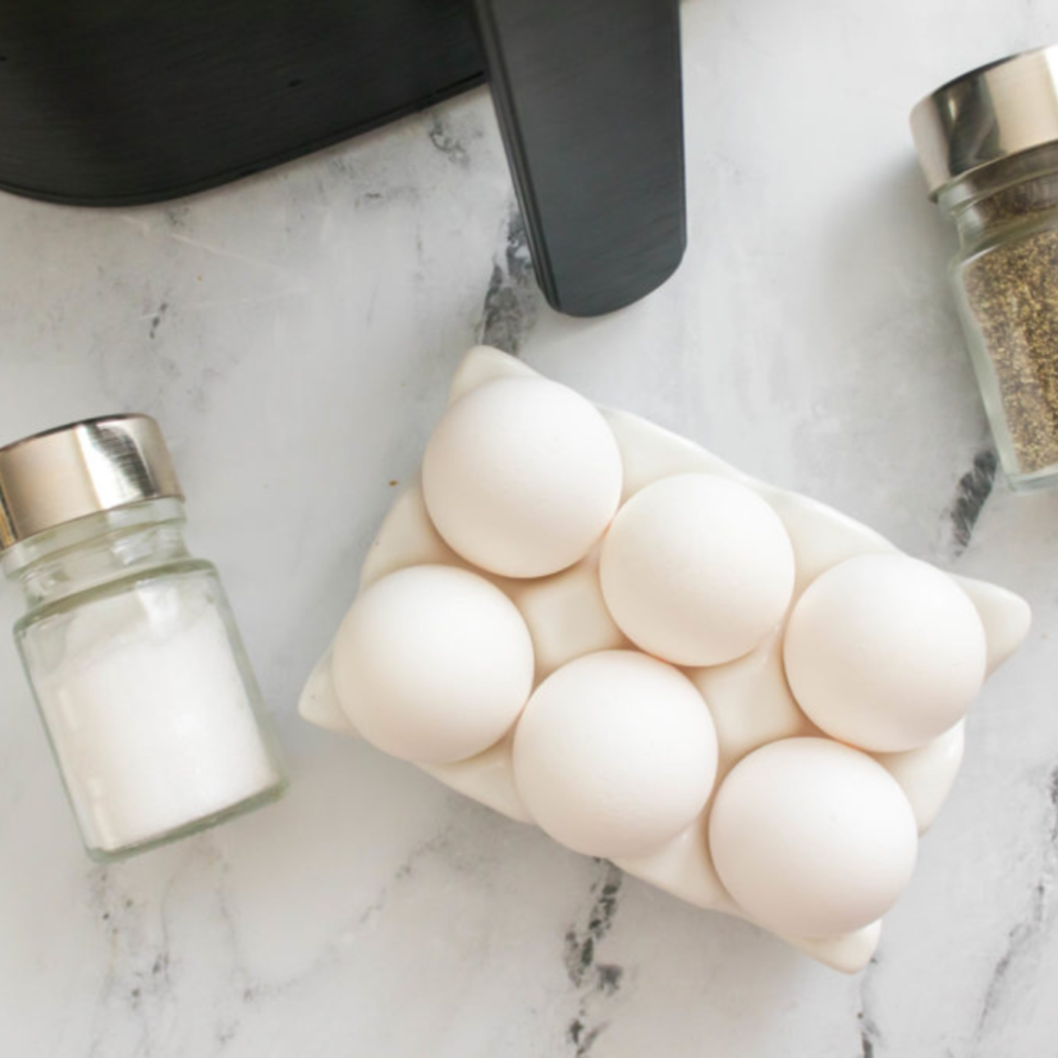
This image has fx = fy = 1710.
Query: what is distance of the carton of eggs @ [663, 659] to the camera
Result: ~372 mm
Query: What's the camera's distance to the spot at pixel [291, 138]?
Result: ~408 mm
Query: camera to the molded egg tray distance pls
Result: ~379 mm
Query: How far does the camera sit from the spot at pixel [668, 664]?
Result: ~376 mm
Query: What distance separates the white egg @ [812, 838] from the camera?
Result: ~354 mm
